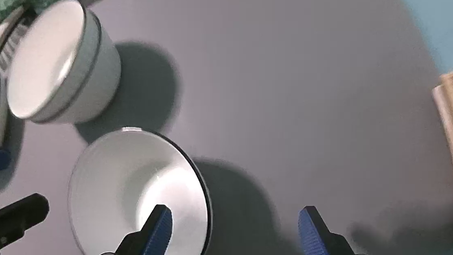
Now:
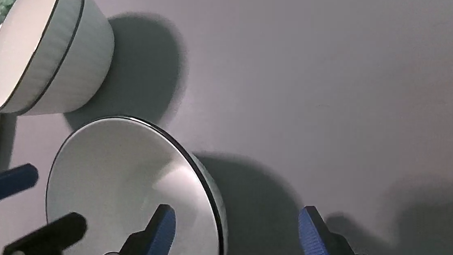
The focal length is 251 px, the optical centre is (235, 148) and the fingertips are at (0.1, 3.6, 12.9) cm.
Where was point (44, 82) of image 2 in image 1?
[68, 99]
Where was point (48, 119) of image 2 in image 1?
[57, 127]
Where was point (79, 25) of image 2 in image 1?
[98, 55]
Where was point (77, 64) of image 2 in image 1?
[94, 84]
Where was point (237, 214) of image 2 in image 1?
[222, 214]
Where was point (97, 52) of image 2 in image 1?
[108, 74]
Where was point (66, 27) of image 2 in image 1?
[88, 56]
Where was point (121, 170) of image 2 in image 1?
[129, 172]
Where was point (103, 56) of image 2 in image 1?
[111, 77]
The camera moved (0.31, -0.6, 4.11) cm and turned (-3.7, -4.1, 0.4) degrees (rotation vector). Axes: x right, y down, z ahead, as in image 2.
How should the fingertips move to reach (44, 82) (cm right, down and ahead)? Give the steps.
Match in image 1: (68, 99)
Lens distortion: too large to triangulate
Depth by eye ≈ 11.9 cm
Right of the camera ≈ -12.0 cm
Down from the camera ≈ -4.1 cm
Offset = (right, down, depth) - fingertips = (-12.0, -4.1, 11.9) - (0.1, 3.6, 12.9) = (-12.1, -7.7, -1.0) cm
Would closing now pinch that exact spot? no
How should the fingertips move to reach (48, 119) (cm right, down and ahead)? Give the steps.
Match in image 1: (57, 127)
Lens distortion: too large to triangulate
Depth by eye ≈ 19.4 cm
Right of the camera ≈ -18.3 cm
Down from the camera ≈ -2.8 cm
Offset = (right, down, depth) - fingertips = (-18.3, -2.8, 19.4) - (0.1, 3.6, 12.9) = (-18.4, -6.4, 6.5) cm
Would closing now pinch that exact spot? no
